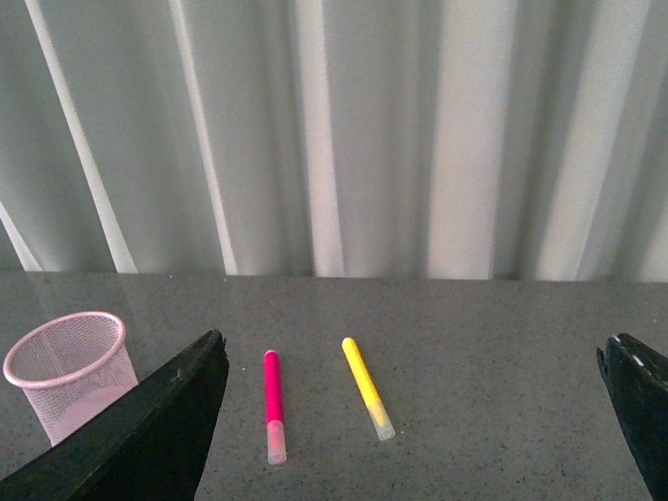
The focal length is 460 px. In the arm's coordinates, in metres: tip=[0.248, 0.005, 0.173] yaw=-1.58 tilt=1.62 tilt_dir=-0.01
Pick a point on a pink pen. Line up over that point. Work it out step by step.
Pink pen: at (274, 404)
Going straight down, the gripper lands: below the picture
Offset right in the picture ≈ -0.109 m
Offset up in the picture ≈ 0.242 m
Picture right, in the arm's axes = (cos(yaw), sin(yaw)) = (cos(-1.58), sin(-1.58)) = (-0.009, -1.000)
Picture up, in the arm's axes = (-sin(yaw), cos(yaw)) = (1.000, -0.009)
Move = offset right * picture right + offset up * picture up = -0.109 * (-0.009, -1.000) + 0.242 * (1.000, -0.009) = (0.243, 0.107) m
Target = tip + move = (0.248, 0.005) + (0.243, 0.107) = (0.491, 0.112) m
Distance to move = sqrt(0.243^2 + 0.107^2) = 0.266 m
Lined up already (within 0.02 m)? 0.266 >= 0.02, so no
